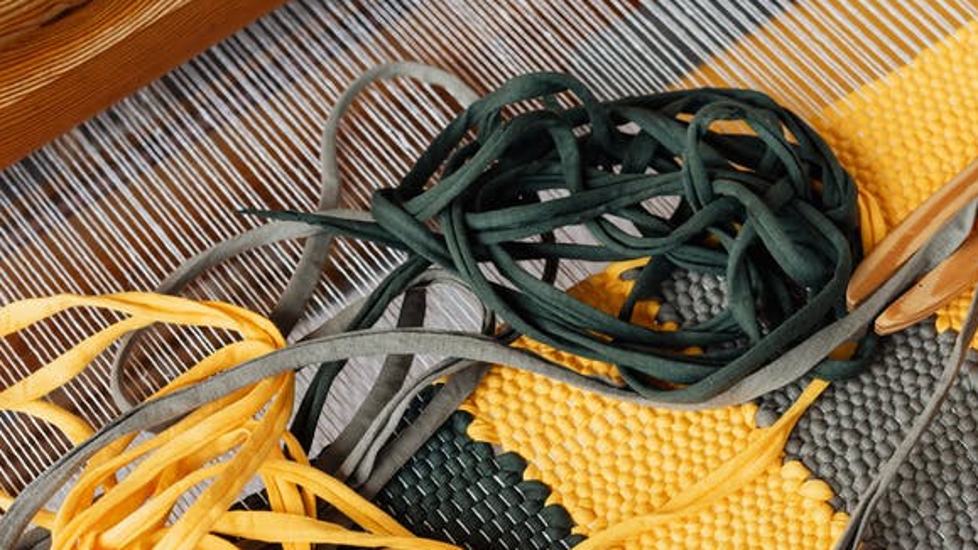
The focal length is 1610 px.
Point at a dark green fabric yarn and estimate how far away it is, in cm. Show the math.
Pixel: (629, 211)
Opposite edges: (276, 211), (857, 252)
Size in pixels = sqrt((857 - 276)**2 + (252 - 211)**2) = 582 px
Physical size ~ 27.0 cm
Distance from the camera = focal length * physical size / size in pixels = 1610 * 27.0 / 582 = 74.7 cm
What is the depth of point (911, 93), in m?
0.79
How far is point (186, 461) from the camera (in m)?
0.71
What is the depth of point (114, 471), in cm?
69.3
